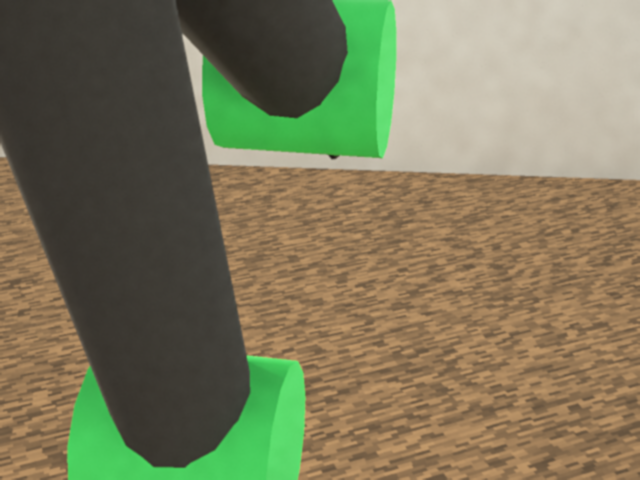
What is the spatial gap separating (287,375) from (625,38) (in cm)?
317.8

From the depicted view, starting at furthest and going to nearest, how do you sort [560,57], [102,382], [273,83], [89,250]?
[560,57], [273,83], [102,382], [89,250]

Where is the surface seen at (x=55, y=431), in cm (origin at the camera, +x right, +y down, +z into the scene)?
(-61.1, 44.3, 214.1)

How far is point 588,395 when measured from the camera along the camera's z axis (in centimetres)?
226.3

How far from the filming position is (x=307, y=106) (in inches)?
17.72

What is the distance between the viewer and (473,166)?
355.6 cm

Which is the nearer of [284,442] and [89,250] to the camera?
[89,250]

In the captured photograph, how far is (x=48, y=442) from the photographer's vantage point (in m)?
2.105

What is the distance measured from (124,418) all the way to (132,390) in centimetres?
2.7

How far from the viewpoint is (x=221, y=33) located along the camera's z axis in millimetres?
359

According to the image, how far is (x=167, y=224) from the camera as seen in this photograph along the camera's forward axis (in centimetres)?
29.7

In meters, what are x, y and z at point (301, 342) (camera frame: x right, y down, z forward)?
(-0.050, 0.275, 2.483)

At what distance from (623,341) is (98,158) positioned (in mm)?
2401

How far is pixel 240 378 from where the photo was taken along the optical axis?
1.249 feet

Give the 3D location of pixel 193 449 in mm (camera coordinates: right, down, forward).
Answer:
(-52, 86, 381)

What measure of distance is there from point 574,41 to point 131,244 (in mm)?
3246

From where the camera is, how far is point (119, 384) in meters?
0.351

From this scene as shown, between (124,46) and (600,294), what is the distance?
8.608 ft

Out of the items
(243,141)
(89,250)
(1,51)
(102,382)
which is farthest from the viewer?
(243,141)

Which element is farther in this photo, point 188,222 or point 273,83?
point 273,83

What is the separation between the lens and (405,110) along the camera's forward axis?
3487mm

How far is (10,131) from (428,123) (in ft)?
10.810

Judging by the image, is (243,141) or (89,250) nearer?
(89,250)
